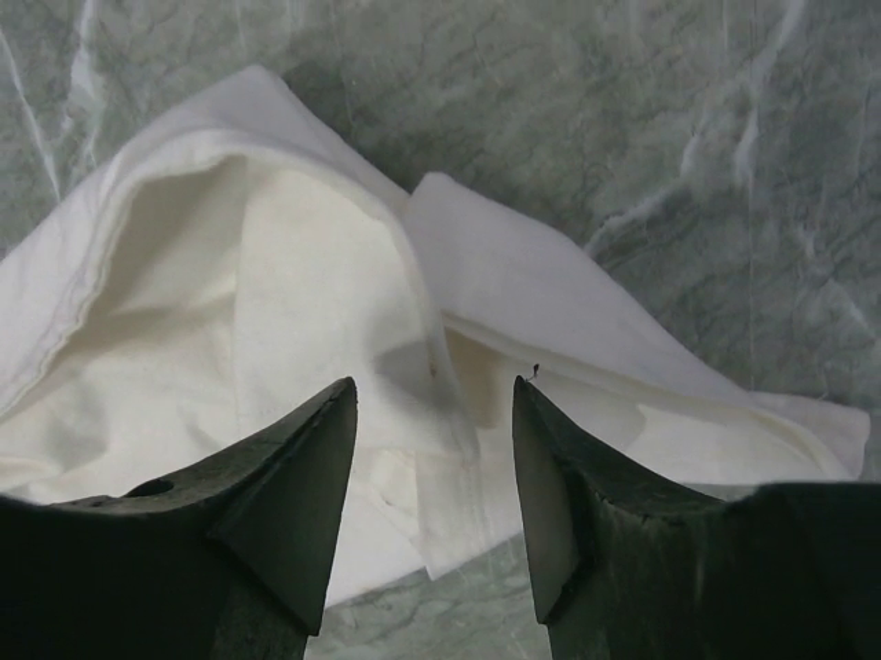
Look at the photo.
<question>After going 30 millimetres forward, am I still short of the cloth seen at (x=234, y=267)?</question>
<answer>yes</answer>
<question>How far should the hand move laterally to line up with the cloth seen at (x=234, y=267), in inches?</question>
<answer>left: 2.7 inches</answer>
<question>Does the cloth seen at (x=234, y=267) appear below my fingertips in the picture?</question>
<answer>no</answer>
